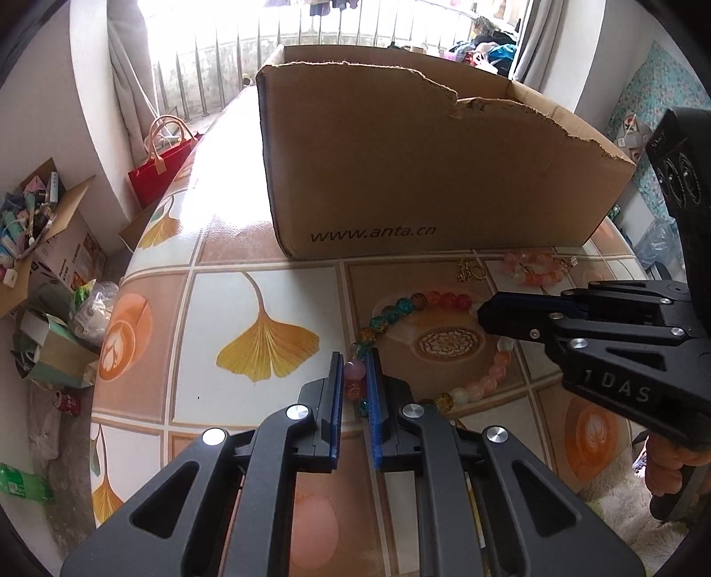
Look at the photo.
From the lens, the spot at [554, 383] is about 5 inches away.
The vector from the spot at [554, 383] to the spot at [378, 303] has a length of 5 inches.
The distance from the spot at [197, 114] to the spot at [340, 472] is 92 inches.
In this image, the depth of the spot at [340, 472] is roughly 4 inches.
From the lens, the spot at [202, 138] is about 11 inches away.
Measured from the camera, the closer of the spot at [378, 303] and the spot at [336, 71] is the spot at [336, 71].
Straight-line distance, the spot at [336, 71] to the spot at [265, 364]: 5 inches.
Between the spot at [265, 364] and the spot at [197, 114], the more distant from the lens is the spot at [197, 114].
